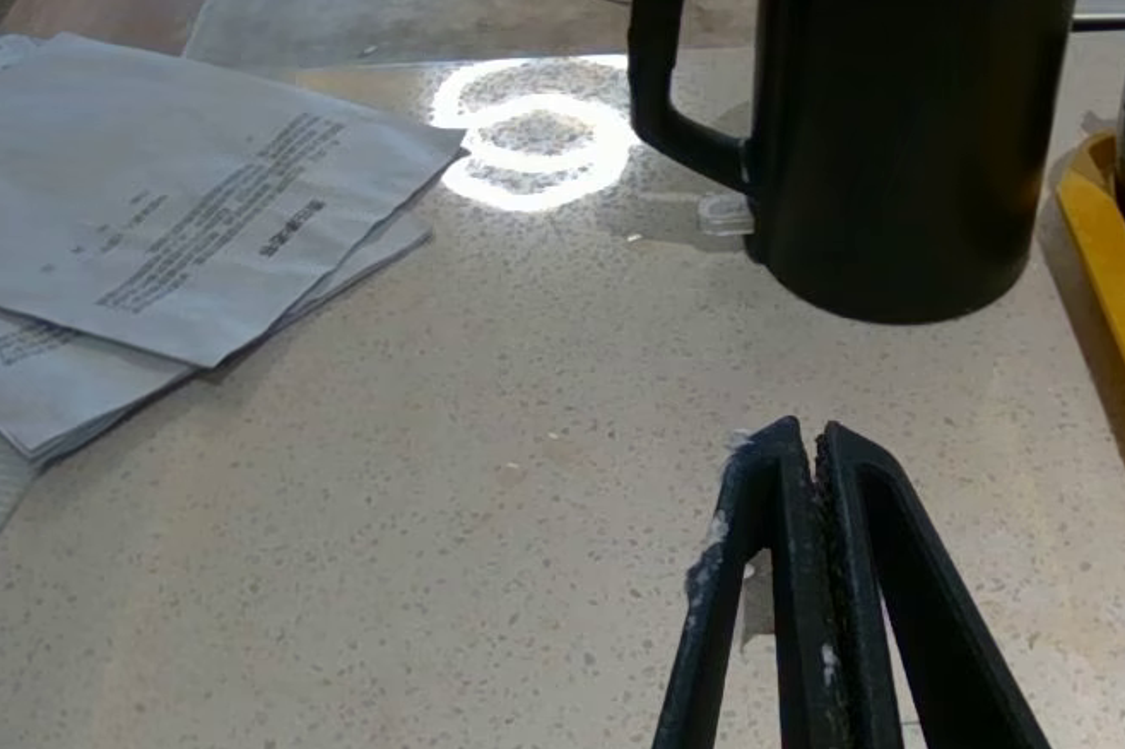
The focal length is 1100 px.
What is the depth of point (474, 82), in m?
0.636
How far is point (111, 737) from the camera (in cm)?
38.5
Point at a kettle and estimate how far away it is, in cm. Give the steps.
Location: (884, 165)
Opposite edges: (631, 101), (1054, 101)
Apparent span = 1054 − 631 = 423 px
Actual span ≈ 17.6 cm
Distance = focal length × actual span / apparent span = 1100 × 17.6 / 423 = 45.8 cm
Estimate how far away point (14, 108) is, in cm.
63.2
